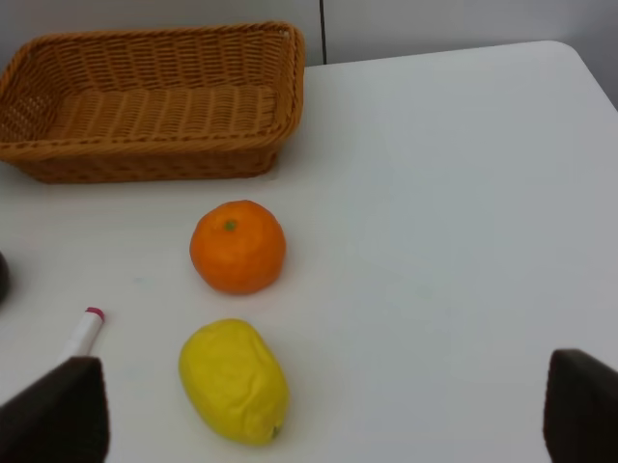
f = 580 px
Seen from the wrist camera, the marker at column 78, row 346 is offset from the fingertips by 17 cm to the left.
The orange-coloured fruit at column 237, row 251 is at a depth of 41 cm.
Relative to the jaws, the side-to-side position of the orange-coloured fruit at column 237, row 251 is 5 cm to the left.
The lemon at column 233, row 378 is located 24 cm from the end effector's fingertips.
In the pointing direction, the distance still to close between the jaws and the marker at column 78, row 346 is 26 cm.
